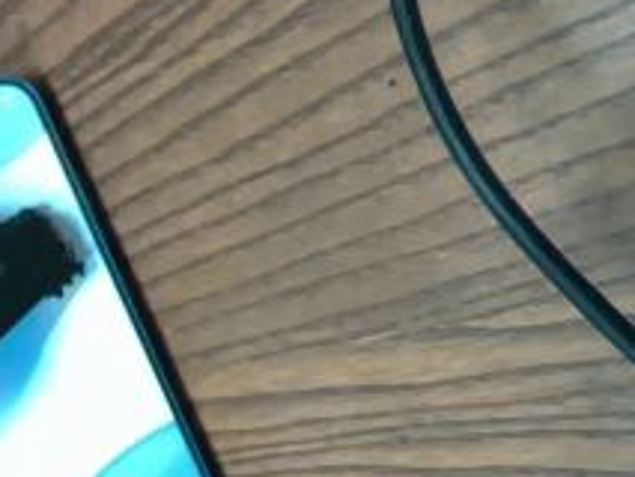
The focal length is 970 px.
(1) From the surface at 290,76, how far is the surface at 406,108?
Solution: The vector from the surface at 290,76 to the surface at 406,108 has a length of 31 mm.
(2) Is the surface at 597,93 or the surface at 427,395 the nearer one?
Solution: Looking at the surface at 597,93 and the surface at 427,395, the camera sits closer to the surface at 597,93.
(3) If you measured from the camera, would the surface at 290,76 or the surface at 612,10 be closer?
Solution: Checking the surface at 290,76 against the surface at 612,10, the one with less depth is the surface at 612,10.
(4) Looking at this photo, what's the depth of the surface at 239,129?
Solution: From the lens, the surface at 239,129 is about 240 mm away.
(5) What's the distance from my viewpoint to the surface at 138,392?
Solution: The camera sees the surface at 138,392 at a depth of 279 mm.
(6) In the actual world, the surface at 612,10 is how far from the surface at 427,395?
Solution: A straight line from the surface at 612,10 to the surface at 427,395 would be 100 mm long.
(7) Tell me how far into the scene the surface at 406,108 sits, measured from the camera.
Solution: From the viewpoint of this photo, the surface at 406,108 is 210 mm away.
